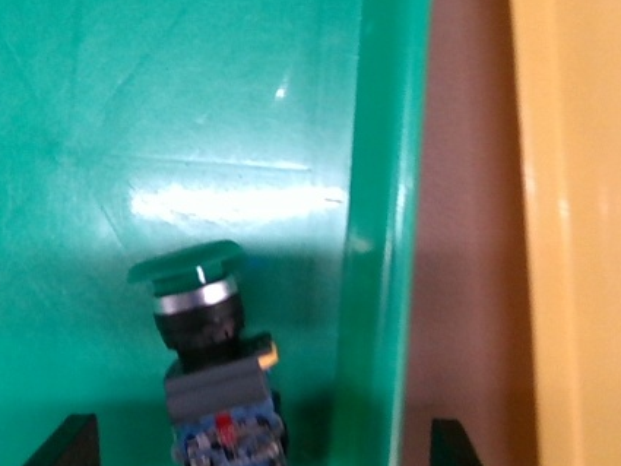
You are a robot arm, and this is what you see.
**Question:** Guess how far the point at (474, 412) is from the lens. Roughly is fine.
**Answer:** About 9 inches

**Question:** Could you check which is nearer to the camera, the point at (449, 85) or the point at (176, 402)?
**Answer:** The point at (176, 402)

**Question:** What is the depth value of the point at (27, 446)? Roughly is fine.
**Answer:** About 8 inches

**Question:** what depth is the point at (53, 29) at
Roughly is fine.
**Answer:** About 8 inches

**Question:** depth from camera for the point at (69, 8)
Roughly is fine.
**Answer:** About 8 inches

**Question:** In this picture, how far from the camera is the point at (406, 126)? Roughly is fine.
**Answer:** About 8 inches

